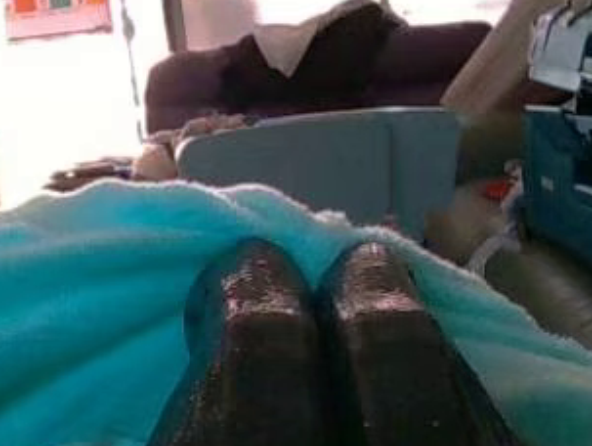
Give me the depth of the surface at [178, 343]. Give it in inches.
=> 4.1 in
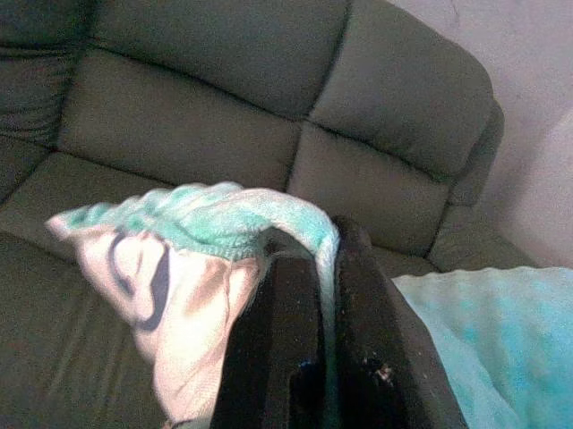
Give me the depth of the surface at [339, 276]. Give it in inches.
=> 2.9 in
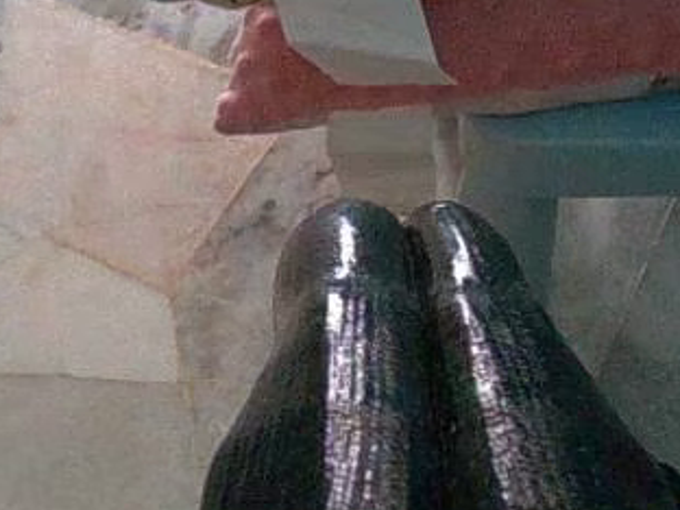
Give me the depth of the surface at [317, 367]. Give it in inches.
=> 2.6 in
